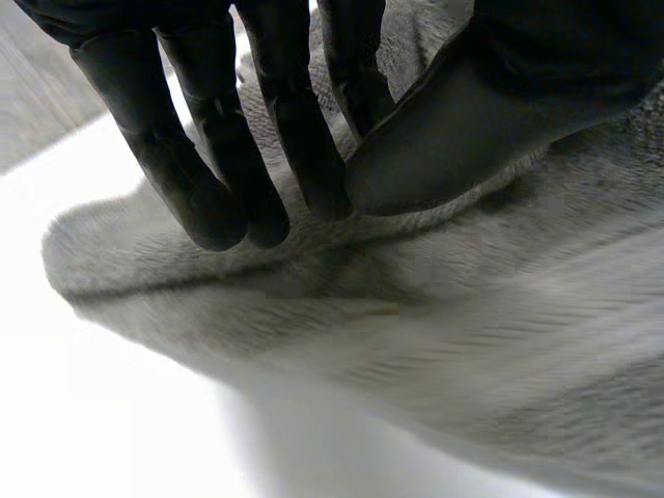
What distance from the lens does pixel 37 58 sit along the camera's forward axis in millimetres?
619

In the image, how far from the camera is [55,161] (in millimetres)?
569

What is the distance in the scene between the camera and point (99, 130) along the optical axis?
2.032ft

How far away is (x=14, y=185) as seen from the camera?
0.552 m

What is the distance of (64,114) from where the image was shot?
66.2cm

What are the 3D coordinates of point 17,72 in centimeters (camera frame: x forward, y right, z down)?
(60.7, -47.5, -27.1)

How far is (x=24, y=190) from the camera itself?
1.699ft

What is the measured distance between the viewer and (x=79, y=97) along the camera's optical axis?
66.8 cm

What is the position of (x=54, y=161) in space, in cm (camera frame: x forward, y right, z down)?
(57.1, -39.4, -12.9)

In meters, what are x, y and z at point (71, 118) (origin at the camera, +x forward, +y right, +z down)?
(0.669, -0.434, -0.222)

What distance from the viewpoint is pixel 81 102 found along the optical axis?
673 mm

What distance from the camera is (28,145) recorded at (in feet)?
2.098
